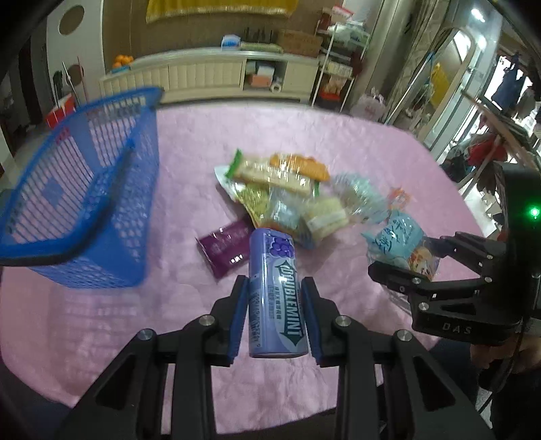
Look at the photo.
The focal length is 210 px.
Edge to edge, the Doublemint tube located at (276, 294) spans 2.7 centimeters.
The Doublemint tube located at (276, 294) lies at a distance from the purple packet located at (225, 249) of about 14.8 centimeters.
From the camera's viewpoint, the closer of the Doublemint tube located at (276, 294) and the purple packet located at (225, 249) is the Doublemint tube.
